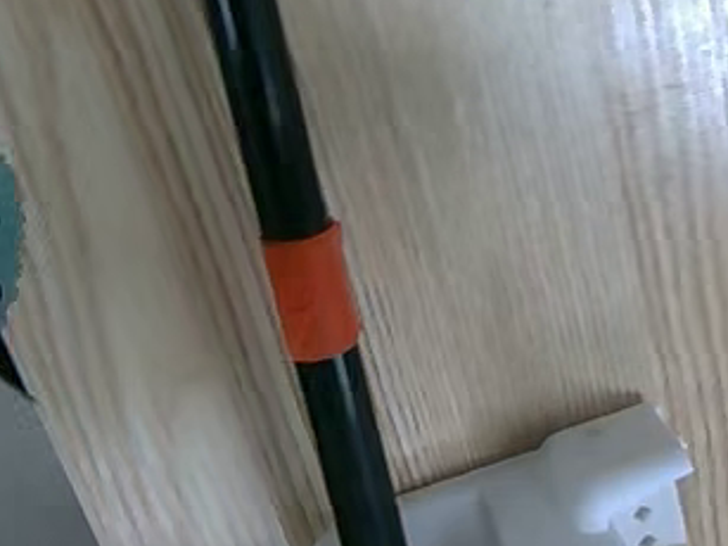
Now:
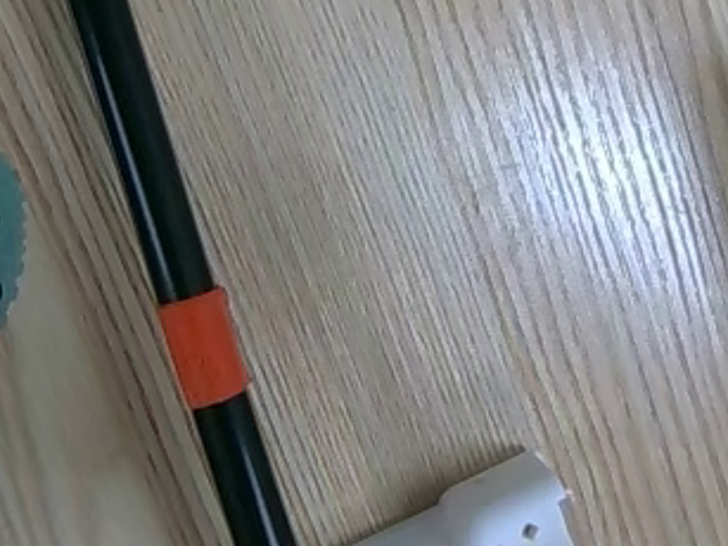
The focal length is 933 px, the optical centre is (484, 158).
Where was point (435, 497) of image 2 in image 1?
[538, 439]
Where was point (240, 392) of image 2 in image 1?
[351, 347]
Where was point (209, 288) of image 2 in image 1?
[324, 225]
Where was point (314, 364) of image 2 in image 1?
[424, 291]
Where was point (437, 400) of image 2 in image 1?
[555, 338]
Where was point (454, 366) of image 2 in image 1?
[578, 305]
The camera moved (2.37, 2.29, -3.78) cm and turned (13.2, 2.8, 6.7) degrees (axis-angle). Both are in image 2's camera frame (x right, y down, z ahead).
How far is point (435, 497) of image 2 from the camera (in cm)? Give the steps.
Match in image 1: (538, 439)
Lens distortion: small
Corrected for the turn = (538, 439) rotated by (-13.2, -2.8, -6.7) degrees = (545, 687)
Shift in y = 687 - 497 = 190 px
Pixels from centre = 687 - 158 = 529 px
Depth = (focal length × move down - pixels from centre × move ahead) / shift = (933 × 2.29 - 529 × (-3.78)) / 190 = (2136.57 - (-1999.62)) / 190 = 4136.19 / 190 = 21.8 cm
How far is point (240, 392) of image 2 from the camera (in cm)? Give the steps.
Match in image 1: (351, 347)
Lens distortion: small
Corrected for the turn = (351, 347) rotated by (-13.2, -2.8, -6.7) degrees = (330, 607)
Shift in y = 607 - 392 = 215 px
Pixels from centre = 607 - 158 = 449 px
Depth = (focal length × move down - pixels from centre × move ahead) / shift = (933 × 2.29 - 449 × (-3.78)) / 215 = (2136.57 - (-1697.22)) / 215 = 3833.79 / 215 = 17.8 cm
